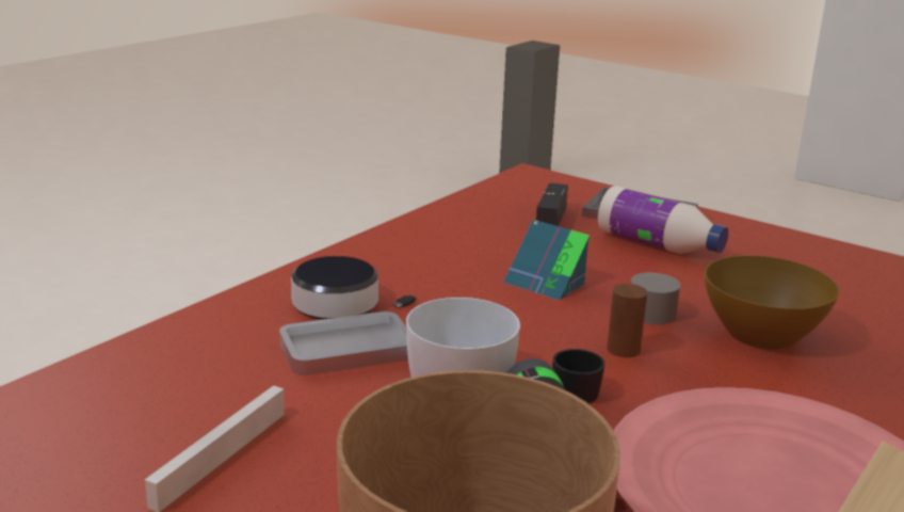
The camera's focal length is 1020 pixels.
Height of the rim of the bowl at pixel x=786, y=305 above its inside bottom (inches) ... 1.9
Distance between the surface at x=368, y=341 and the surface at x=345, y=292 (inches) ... 2.4
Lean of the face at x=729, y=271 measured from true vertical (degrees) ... 19
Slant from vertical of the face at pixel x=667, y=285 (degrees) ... 90
